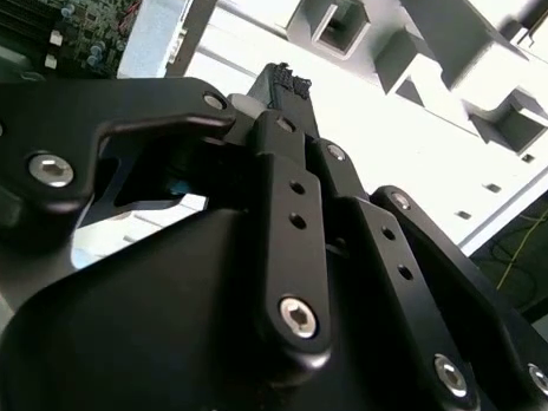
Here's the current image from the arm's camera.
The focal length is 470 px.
Does pixel x=393, y=59 appear closer to the camera than pixel x=40, y=274 in this picture? Format: JSON
Answer: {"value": false}
Does pixel x=51, y=312 appear closer to the camera than pixel x=191, y=130 in this picture? Format: JSON
Answer: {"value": true}
Does pixel x=324, y=171 appear closer to the camera than pixel x=468, y=135 in this picture? Format: JSON
Answer: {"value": true}
Pixel x=324, y=171 and pixel x=40, y=274: distance (centimetres)? Roughly is fine. Format: JSON
Answer: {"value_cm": 8}
